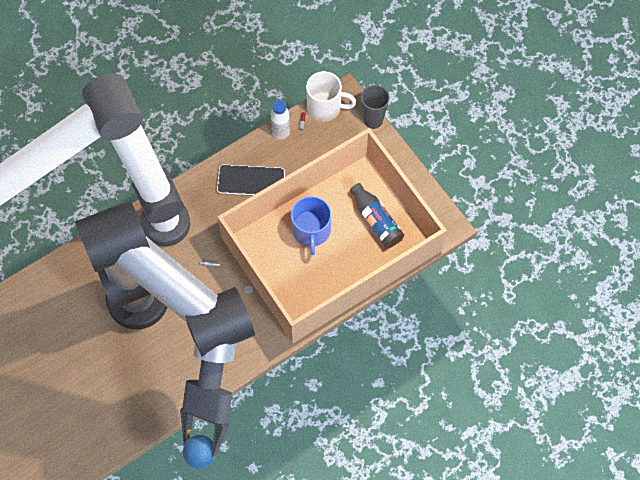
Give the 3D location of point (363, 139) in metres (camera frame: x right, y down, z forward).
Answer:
(0.098, -0.227, 2.775)

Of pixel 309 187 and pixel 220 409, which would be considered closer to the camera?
pixel 220 409

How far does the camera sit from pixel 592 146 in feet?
12.280

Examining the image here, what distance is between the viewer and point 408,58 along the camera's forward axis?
386.0cm

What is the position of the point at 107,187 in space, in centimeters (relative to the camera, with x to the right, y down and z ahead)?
(-63.8, -15.8, 368.5)

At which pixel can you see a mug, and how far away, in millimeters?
(311, 222), 2795 millimeters

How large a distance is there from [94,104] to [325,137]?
2.580 ft

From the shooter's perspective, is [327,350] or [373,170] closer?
[373,170]

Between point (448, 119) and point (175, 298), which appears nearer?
point (175, 298)

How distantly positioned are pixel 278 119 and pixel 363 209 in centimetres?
28.4

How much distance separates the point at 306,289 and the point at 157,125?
4.007 ft

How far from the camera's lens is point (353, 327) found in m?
3.517

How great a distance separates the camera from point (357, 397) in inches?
135.37

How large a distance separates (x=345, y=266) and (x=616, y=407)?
3.614 feet

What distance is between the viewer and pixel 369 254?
2.770m

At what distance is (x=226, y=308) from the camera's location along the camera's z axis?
235.1 centimetres

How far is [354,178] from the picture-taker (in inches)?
111.90

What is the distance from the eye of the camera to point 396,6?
3.934 metres
